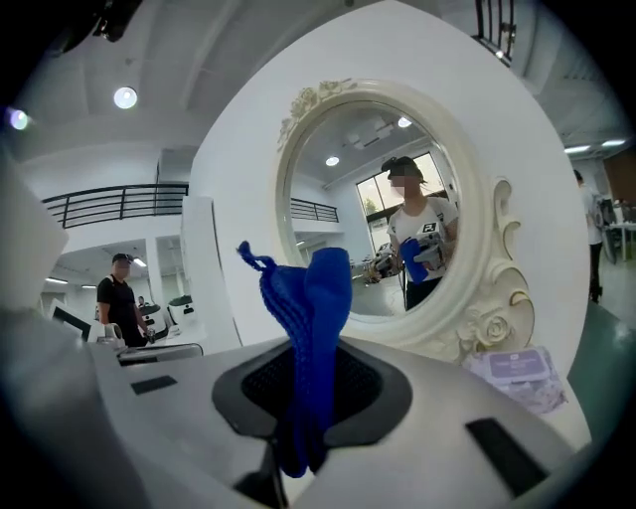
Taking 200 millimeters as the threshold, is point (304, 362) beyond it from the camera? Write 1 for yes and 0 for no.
0
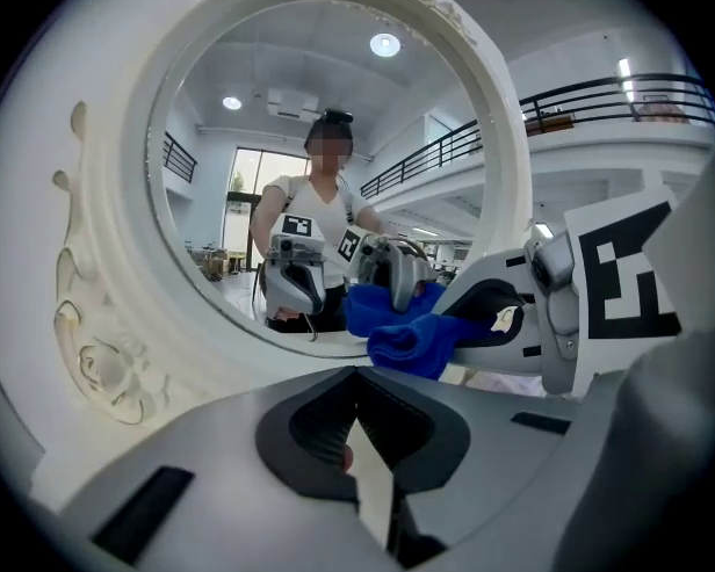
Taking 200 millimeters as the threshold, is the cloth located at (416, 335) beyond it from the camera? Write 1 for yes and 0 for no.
0
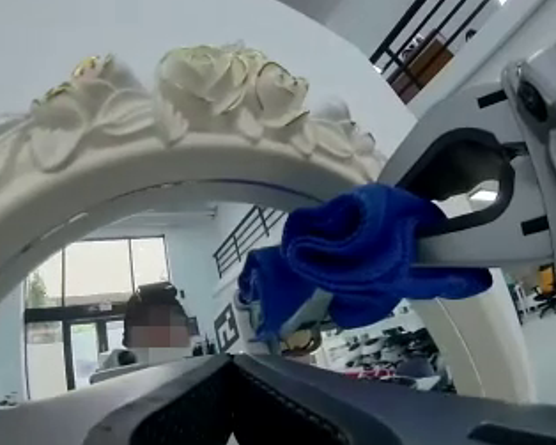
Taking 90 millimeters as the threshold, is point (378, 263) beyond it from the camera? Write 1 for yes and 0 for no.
1
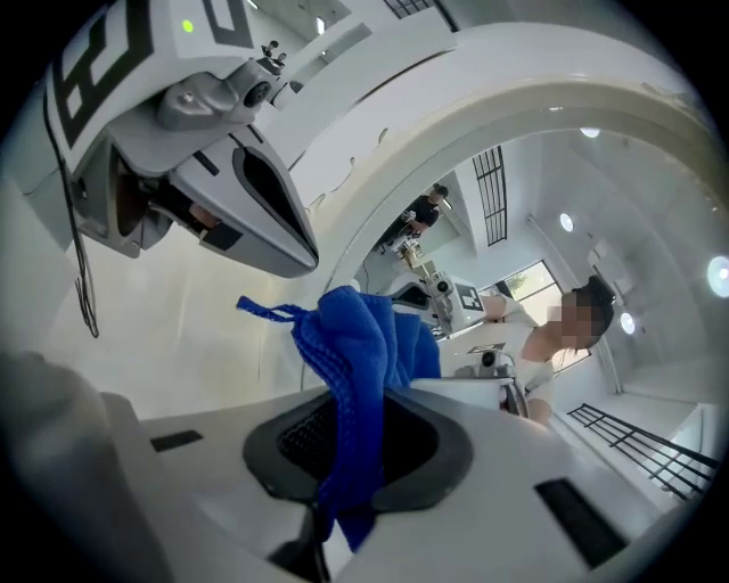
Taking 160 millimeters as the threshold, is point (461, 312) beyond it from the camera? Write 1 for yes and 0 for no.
1
